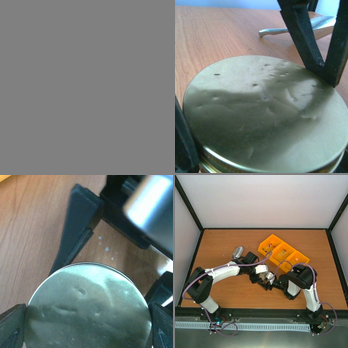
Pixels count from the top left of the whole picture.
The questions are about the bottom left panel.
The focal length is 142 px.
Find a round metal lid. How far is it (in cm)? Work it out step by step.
Pixel: (87, 308)
Edges: (28, 305), (147, 305)
Span in pixels = 147 - 28 = 119 px
Actual span: about 7.6 cm
Distance from the camera = focal length * actual span / span in pixels = 142 * 7.6 / 119 = 9.1 cm
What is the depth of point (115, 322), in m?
0.09
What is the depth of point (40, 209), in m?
0.17
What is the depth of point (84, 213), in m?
0.08
